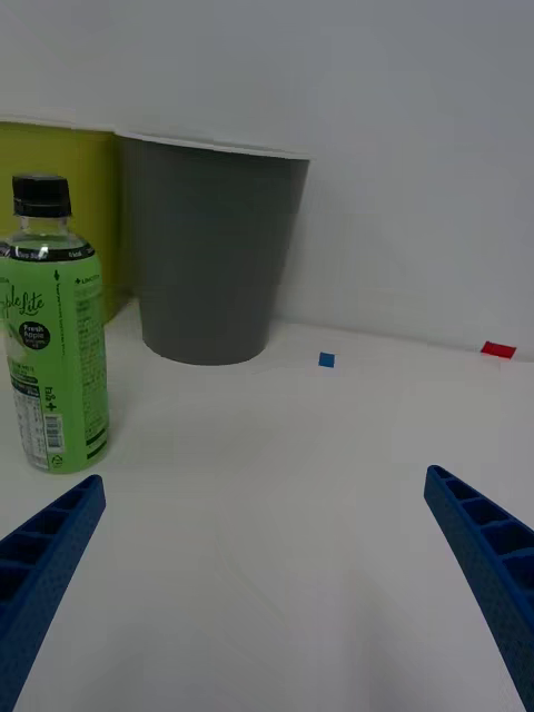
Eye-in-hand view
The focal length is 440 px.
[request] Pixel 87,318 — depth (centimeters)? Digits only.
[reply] 28.4
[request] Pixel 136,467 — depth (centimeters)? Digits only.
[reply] 34.5
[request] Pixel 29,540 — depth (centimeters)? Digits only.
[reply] 11.3
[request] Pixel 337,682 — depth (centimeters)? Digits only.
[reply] 22.4
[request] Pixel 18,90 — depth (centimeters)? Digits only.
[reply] 54.9
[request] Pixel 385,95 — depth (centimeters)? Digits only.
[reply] 50.5
